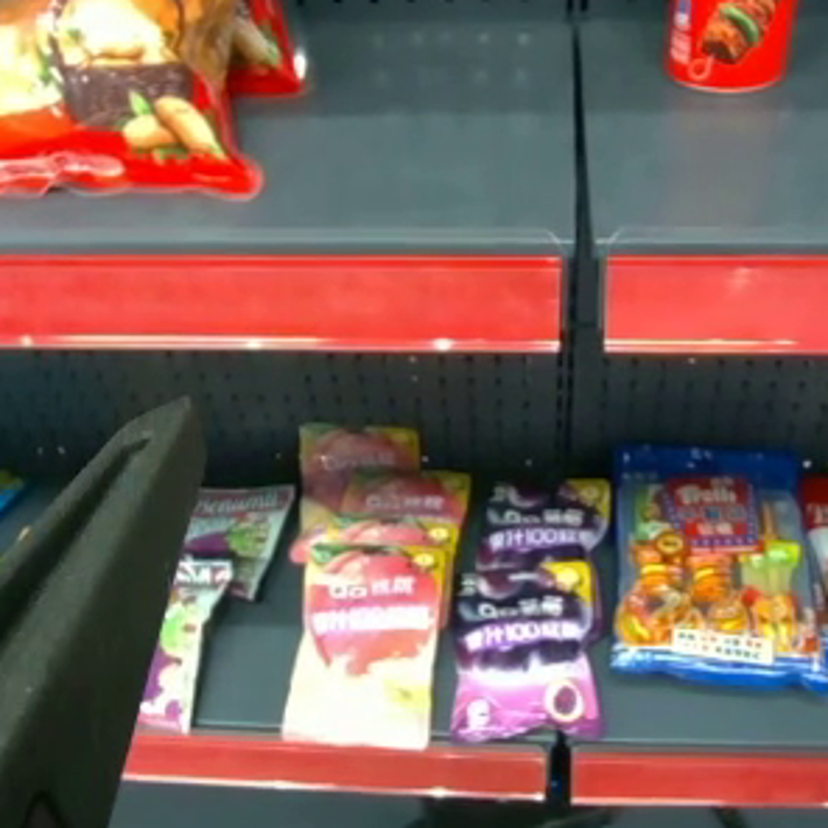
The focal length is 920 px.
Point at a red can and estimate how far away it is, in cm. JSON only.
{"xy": [728, 51], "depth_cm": 48.2}
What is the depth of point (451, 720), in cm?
67.7
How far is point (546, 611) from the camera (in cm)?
72.5
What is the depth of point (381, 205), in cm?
40.8
